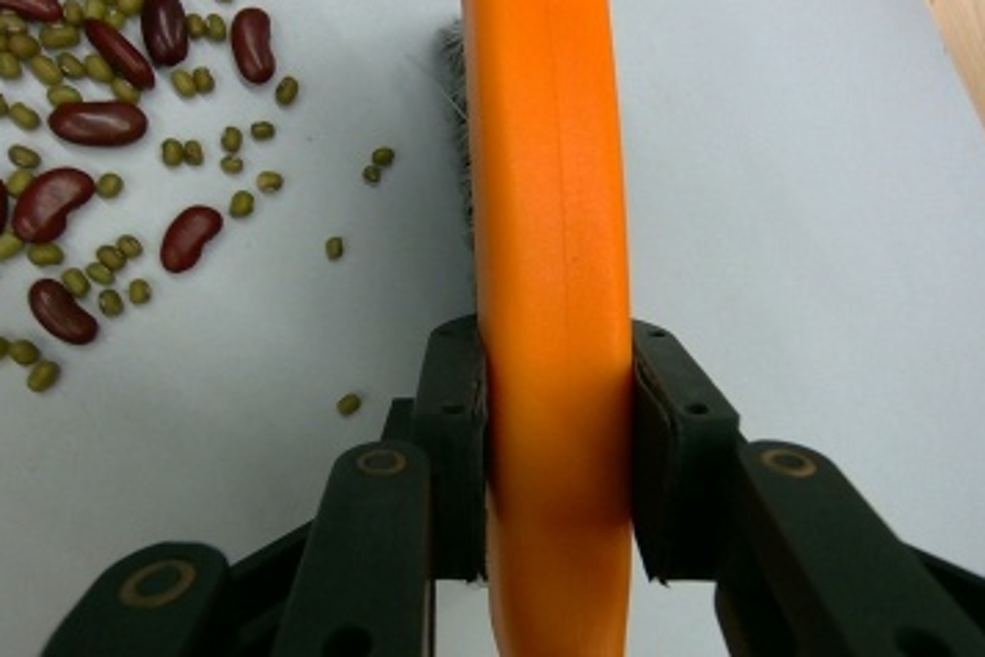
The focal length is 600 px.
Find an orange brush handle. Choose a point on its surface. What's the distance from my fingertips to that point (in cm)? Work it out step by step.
Where the fingertips would meet: pixel (540, 360), depth ≈ 11.2 cm
Orange brush handle: pixel (539, 64), depth ≈ 7.7 cm
Ahead = object depth - fingertip depth = 7.7 - 11.2 = -3.5 cm
Right of the fingertips ≈ -0.3 cm
Down from the fingertips ≈ -4.0 cm
Straight-line distance = √(ahead² + right² + down²) = √((-3.5)² + (-0.3)² + (-4.0)²) = 5.3 cm
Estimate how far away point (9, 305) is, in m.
0.113
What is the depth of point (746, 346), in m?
0.205
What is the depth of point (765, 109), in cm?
20.8
